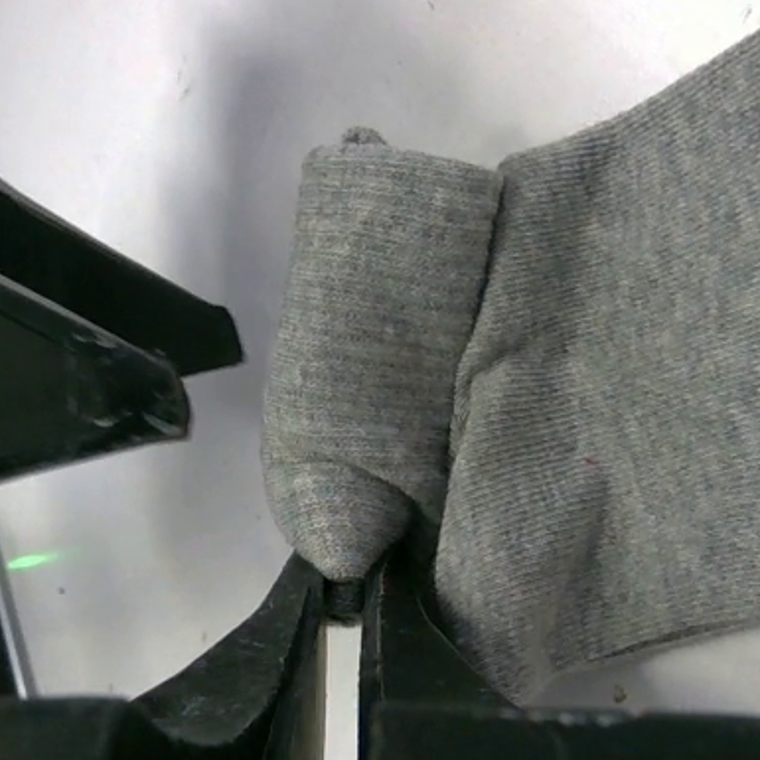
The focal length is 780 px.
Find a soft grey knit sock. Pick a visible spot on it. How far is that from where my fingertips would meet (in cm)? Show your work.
Where the fingertips would meet: at (353, 560), depth ≈ 14.9 cm
Soft grey knit sock: at (723, 387), depth ≈ 10.7 cm
Forward = object depth - fingertip depth = 10.7 - 14.9 = -4.2 cm
Right of the fingertips ≈ 5.3 cm
Down from the fingertips ≈ -2.9 cm
Straight-line distance = sqrt(forward^2 + right^2 + down^2) = sqrt((-4.2)^2 + 5.3^2 + (-2.9)^2) = 7.4 cm
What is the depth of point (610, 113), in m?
0.122
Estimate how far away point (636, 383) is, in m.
0.115
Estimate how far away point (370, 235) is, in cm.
12.0
